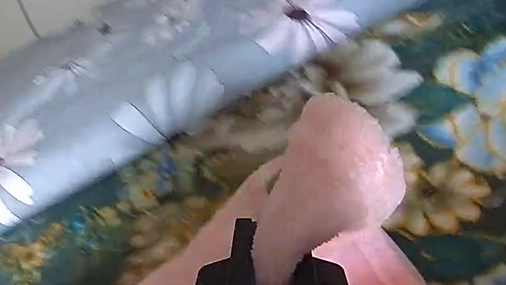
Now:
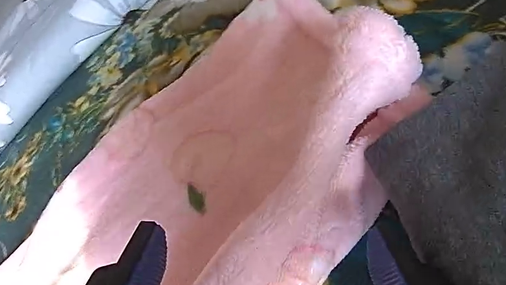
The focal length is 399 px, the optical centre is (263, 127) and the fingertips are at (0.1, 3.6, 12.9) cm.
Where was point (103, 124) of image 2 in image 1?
[130, 250]
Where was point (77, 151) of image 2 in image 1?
[99, 269]
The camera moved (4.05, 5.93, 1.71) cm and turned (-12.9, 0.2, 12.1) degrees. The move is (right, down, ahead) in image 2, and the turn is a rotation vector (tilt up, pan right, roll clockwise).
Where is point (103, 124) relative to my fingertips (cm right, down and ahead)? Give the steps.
Match in image 1: (130, 250)
Lens distortion: too large to triangulate
Depth: about 33.3 cm
Right of the camera: about -14.2 cm
Down from the camera: about -0.3 cm
From the fingertips = (right, down, depth) - fingertips = (-14.2, -0.3, 33.3) - (0.1, 3.6, 12.9) = (-14.3, -3.9, 20.4) cm
Between the fingers? no
